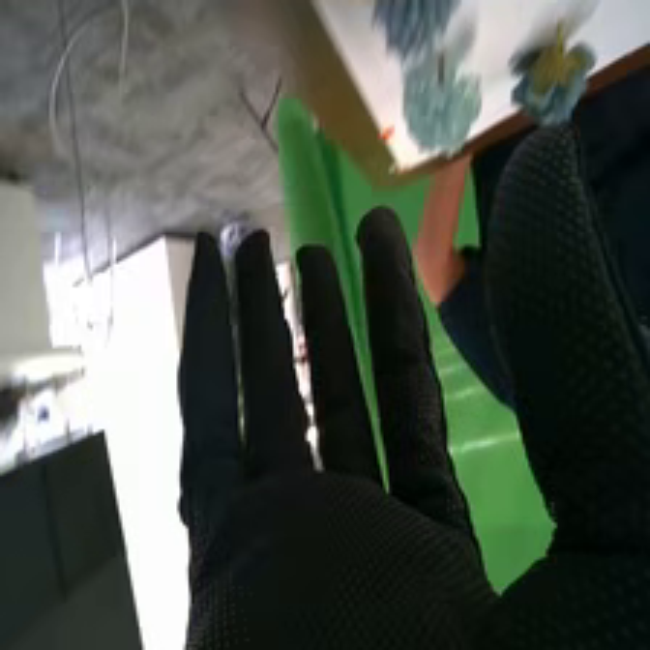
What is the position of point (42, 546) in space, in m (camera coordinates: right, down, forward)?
(-0.475, 0.210, 0.540)

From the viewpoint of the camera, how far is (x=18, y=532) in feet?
1.701

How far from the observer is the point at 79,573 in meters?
0.582

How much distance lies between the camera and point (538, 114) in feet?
0.698

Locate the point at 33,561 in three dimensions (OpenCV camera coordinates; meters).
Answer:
(-0.478, 0.218, 0.528)

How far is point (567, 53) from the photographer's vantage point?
0.204m

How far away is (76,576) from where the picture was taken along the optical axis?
1.897 ft

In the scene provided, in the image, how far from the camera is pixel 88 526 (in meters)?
0.605

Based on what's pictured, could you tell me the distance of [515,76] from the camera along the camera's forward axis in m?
0.230

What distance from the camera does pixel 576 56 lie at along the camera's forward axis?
199mm

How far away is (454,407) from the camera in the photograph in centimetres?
117.2

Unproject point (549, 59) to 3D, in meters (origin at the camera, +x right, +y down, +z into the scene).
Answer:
(0.140, -0.093, 0.205)
